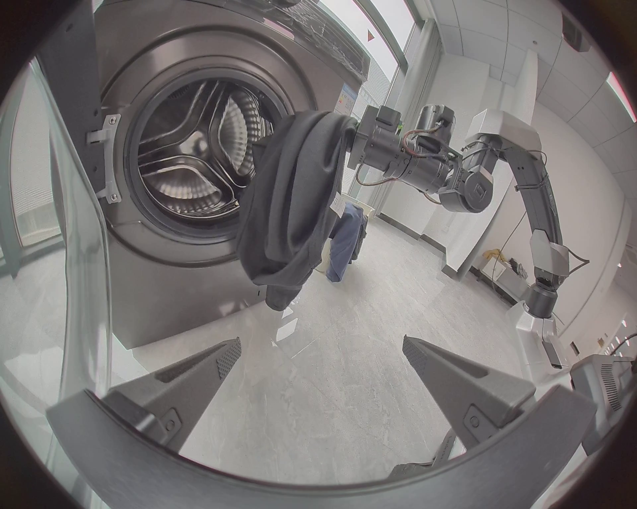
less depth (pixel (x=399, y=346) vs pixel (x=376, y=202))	Pixel (x=399, y=346)
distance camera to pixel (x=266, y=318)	552 mm
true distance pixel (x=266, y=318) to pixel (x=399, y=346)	537 mm
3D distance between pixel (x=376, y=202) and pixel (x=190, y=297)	2150 mm
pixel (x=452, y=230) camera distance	2020 mm
